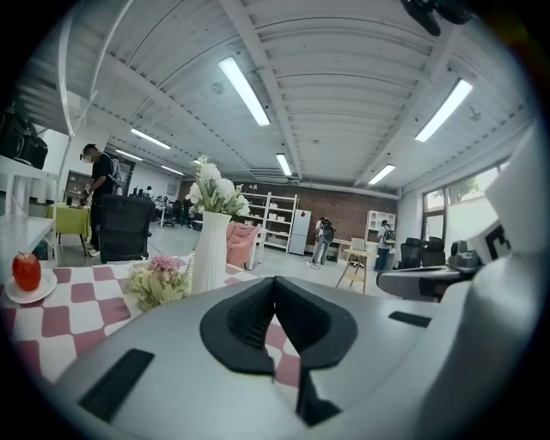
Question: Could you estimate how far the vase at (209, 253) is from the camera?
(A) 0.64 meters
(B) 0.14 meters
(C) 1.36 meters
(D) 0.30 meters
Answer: D

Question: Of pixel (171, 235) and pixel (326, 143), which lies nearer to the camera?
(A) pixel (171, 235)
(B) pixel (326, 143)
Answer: B

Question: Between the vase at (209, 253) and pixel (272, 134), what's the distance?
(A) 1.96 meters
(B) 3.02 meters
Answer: B

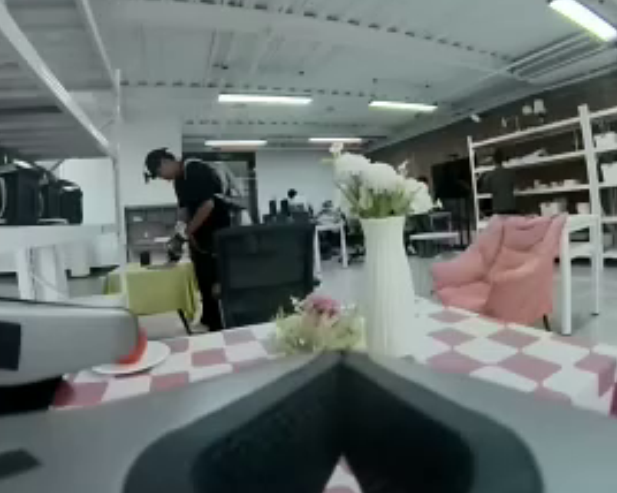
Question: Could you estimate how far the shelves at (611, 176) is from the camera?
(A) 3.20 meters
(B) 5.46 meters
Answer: A

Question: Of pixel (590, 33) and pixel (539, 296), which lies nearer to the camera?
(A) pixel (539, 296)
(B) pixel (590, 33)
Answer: A

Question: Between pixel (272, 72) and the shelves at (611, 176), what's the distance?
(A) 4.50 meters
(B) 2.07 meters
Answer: A

